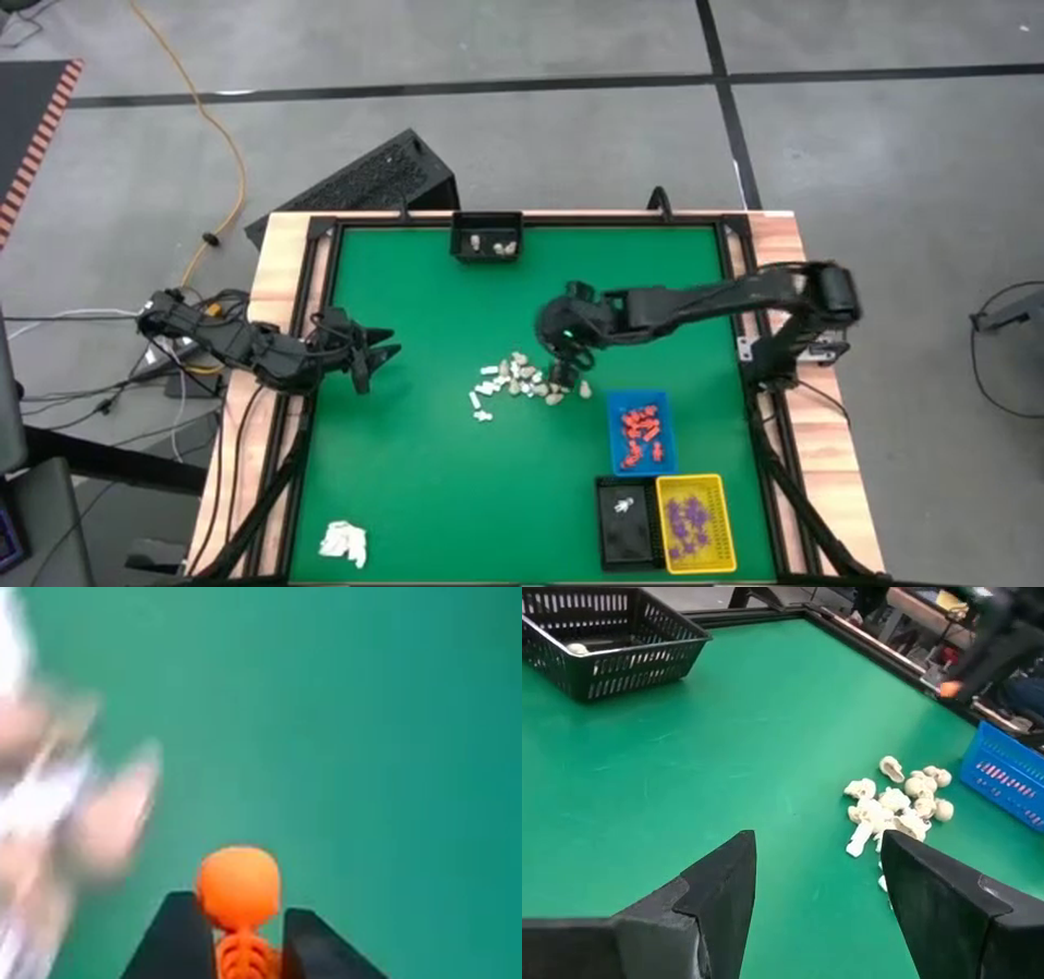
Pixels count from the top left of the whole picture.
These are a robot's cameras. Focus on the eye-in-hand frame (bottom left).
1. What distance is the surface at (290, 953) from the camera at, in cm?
8.8
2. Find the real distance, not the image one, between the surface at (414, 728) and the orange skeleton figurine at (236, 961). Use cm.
15.7
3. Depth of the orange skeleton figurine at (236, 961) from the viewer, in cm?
9.6
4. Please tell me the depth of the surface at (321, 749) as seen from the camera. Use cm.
23.1
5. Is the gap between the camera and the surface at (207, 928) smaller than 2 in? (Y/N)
N
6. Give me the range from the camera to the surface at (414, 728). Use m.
0.241
